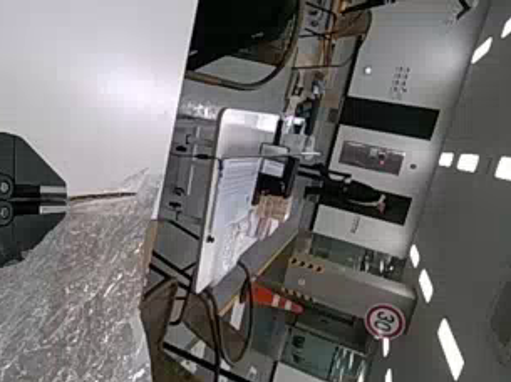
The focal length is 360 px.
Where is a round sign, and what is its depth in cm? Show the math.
Position in the image: (384, 320)
Edges: (366, 322), (404, 322)
Apparent span = 404 - 366 = 38 px
Physical span ~ 44.0 cm
Depth = focal length * physical span / apparent span = 360 * 44.0 / 38 = 416.8 cm
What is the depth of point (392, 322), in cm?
442.8
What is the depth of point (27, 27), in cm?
31.9
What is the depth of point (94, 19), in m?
0.38
